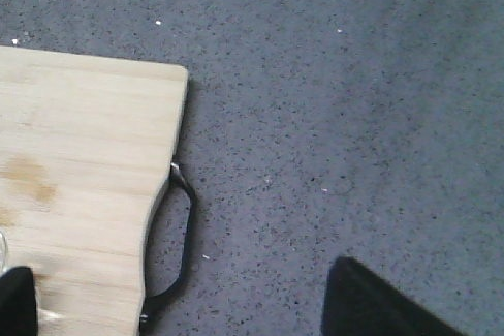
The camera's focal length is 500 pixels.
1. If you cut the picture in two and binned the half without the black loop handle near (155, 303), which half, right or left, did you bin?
right
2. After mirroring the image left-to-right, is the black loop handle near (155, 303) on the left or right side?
right
